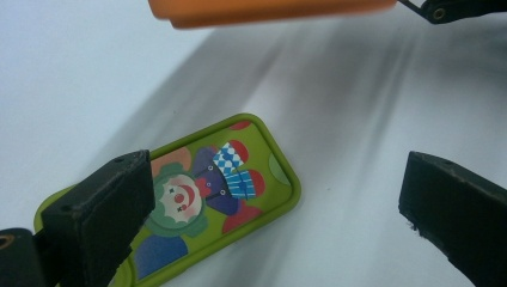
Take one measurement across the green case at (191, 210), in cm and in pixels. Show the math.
Physical size ≈ 7.4 cm
Opposite edges: (156, 150), (215, 251)
Size in pixels = √((215 - 156)² + (251 - 150)²) = 117 px
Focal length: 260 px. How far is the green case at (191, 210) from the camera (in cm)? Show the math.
Distance from the camera = focal length · physical size / size in pixels = 260 · 7.4 / 117 = 16.4 cm
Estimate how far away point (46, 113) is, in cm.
18.8
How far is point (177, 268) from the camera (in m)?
0.14
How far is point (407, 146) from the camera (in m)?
0.20
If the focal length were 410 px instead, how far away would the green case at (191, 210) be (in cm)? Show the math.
Distance from the camera = focal length · physical size / size in pixels = 410 · 7.4 / 117 = 25.9 cm
